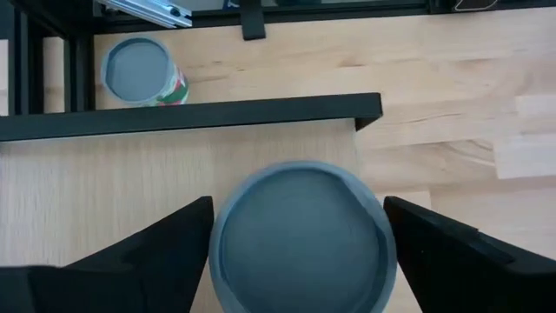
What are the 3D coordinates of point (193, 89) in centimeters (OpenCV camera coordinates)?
(-8.9, -7.3, 30.6)

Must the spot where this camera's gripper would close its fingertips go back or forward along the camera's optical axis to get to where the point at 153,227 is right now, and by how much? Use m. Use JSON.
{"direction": "back", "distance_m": 0.033}

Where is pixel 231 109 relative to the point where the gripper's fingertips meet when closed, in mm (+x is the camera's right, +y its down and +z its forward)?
(-30, -40, 17)

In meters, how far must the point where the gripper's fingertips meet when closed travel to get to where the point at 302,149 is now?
0.051

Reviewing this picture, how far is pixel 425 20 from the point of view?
0.323 metres

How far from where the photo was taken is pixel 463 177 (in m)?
0.310

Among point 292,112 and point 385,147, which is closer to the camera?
point 292,112

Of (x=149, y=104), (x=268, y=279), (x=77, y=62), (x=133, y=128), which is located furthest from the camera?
(x=77, y=62)

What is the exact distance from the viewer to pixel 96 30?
30.7 centimetres

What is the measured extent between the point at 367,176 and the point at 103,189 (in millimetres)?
248

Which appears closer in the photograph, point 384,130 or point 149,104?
point 149,104

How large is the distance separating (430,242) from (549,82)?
380 millimetres

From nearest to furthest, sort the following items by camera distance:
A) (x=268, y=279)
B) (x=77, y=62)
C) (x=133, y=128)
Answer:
(x=268, y=279)
(x=133, y=128)
(x=77, y=62)

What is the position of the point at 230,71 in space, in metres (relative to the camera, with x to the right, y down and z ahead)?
(-0.049, -0.094, 0.309)

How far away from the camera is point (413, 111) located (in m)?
0.314

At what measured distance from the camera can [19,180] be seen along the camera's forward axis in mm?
148

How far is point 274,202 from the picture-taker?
10.3 centimetres

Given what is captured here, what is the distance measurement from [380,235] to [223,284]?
57mm

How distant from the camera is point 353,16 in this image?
1.053 ft

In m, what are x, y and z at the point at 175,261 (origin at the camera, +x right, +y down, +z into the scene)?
(-0.026, 0.027, 0.073)

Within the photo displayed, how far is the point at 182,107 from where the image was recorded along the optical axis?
4.88 inches

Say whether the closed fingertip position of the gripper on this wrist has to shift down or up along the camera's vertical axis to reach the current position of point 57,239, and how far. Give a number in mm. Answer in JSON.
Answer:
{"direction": "down", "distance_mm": 24}

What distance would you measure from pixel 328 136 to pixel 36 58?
1.048 feet

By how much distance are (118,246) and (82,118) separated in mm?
83

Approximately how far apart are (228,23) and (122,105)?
14.8 centimetres

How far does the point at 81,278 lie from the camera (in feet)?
0.139

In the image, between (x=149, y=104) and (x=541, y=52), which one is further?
(x=541, y=52)
